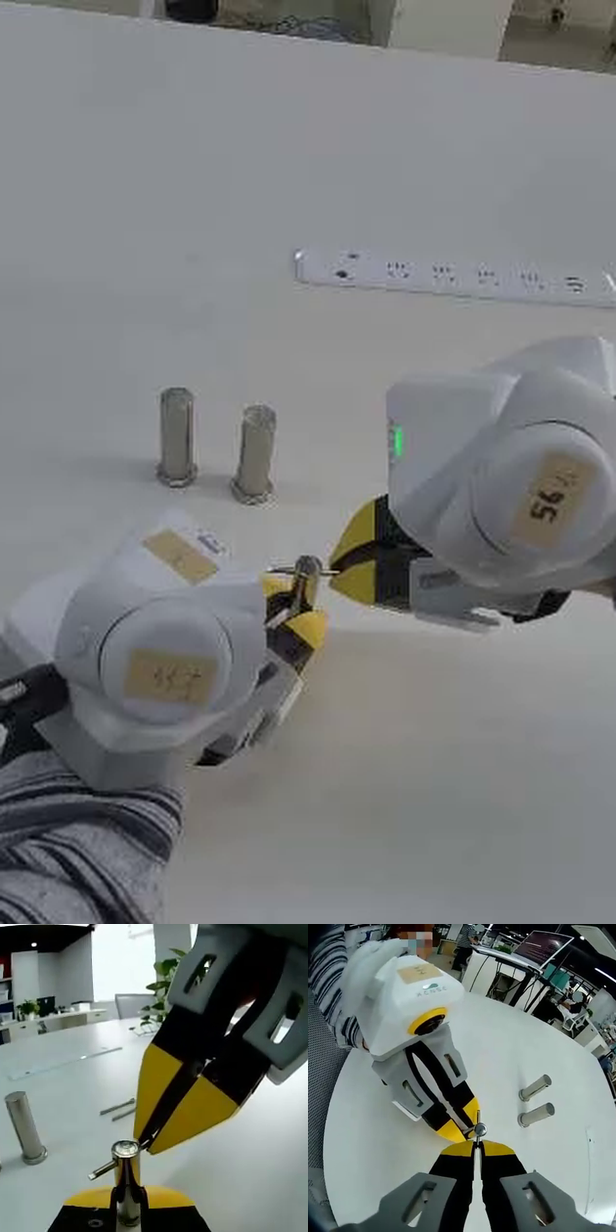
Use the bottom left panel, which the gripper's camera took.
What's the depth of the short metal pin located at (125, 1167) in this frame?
3.6 in.
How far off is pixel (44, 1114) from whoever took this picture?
9.0 in.
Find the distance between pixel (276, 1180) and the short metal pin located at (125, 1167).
5.3 in.
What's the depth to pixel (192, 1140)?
7.5 in.
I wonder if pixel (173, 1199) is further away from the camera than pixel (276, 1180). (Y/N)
N.
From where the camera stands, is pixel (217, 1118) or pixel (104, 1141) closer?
Pixel (217, 1118).
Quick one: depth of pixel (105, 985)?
150.3 in.
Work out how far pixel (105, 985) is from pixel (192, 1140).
166.6 in.
